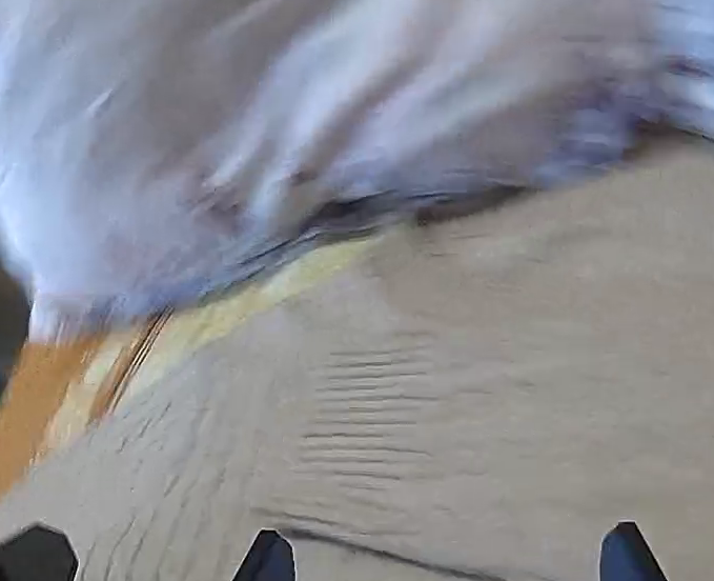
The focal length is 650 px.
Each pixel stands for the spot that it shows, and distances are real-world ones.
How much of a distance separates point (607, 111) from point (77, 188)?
0.954 feet

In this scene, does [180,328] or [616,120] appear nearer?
[616,120]

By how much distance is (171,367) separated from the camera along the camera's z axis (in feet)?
1.368

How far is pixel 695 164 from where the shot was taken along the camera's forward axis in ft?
0.768

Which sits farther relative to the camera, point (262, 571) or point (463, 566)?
point (463, 566)

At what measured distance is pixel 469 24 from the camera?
25.1 cm

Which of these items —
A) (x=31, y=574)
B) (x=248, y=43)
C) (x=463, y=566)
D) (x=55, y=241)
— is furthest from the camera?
(x=55, y=241)

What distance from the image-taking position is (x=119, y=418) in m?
0.417

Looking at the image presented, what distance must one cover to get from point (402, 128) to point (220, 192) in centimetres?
11.4

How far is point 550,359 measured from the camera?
0.732 feet

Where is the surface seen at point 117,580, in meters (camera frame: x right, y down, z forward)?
(-0.124, 0.139, 0.284)

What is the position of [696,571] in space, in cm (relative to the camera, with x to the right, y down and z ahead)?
(8.9, 7.3, 14.2)

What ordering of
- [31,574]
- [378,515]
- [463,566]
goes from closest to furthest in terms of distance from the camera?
[31,574] < [463,566] < [378,515]

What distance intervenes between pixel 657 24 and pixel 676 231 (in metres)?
0.084

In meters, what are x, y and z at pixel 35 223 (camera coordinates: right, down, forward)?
(-0.220, -0.051, 0.402)

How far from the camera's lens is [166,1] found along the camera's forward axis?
10.90 inches

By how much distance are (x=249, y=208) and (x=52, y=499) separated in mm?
254

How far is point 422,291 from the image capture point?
28.9 cm

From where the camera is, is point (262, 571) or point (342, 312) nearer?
point (262, 571)

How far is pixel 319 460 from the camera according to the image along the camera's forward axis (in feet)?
0.850

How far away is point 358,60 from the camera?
279 millimetres
